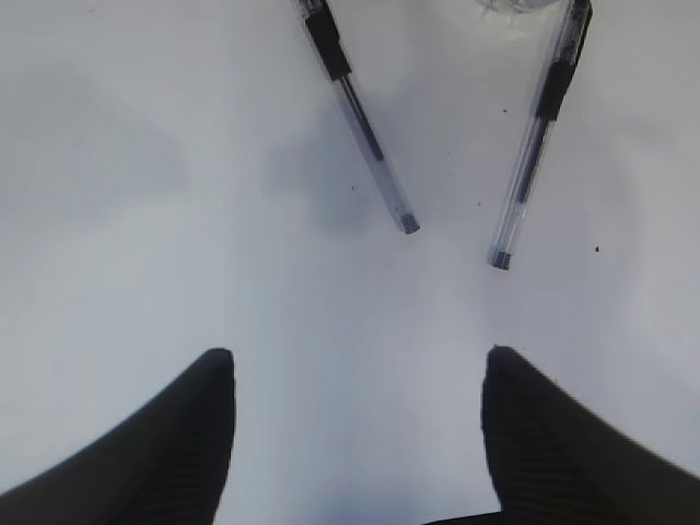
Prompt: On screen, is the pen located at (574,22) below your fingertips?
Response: no

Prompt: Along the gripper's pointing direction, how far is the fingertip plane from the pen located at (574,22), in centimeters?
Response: 21.0

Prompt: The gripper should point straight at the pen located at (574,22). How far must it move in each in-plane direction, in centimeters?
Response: right: 11.5 and up: 8.0

